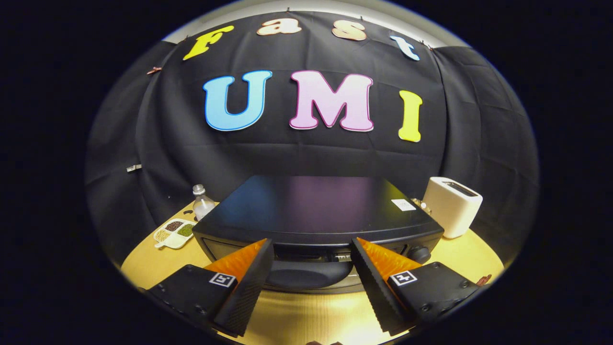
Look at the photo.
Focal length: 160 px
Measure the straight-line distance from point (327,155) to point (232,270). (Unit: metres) About 0.592 metres.
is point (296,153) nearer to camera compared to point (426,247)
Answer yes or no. No.
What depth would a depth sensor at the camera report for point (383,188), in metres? About 0.269 metres.
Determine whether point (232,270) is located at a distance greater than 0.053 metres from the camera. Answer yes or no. Yes.
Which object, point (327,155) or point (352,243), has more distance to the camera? Point (327,155).
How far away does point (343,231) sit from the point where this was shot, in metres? About 0.155 metres.
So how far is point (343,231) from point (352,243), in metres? About 0.023 metres.
